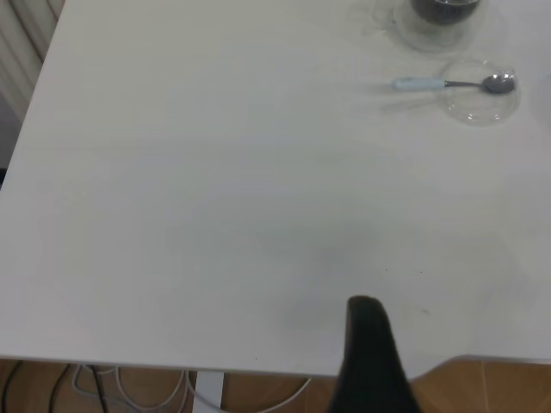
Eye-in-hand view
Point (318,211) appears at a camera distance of 20.1 in.
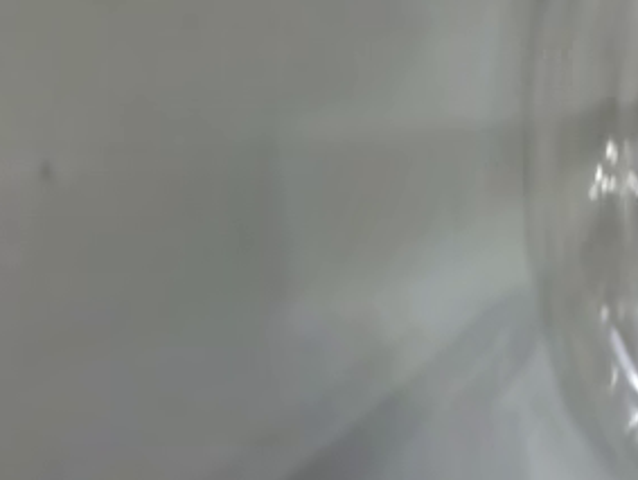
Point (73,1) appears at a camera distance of 4.0 in.
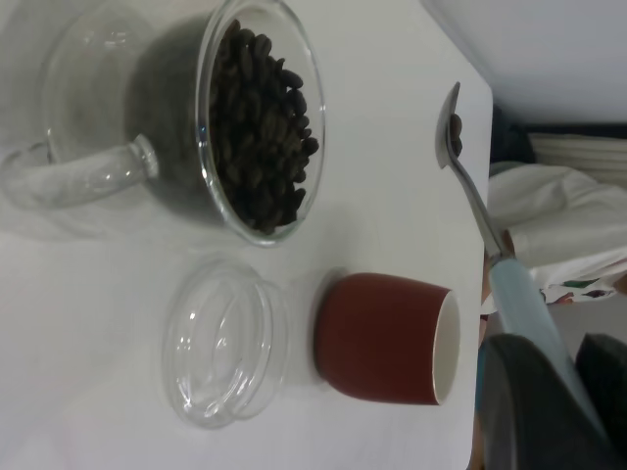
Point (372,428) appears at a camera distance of 21.6 in.
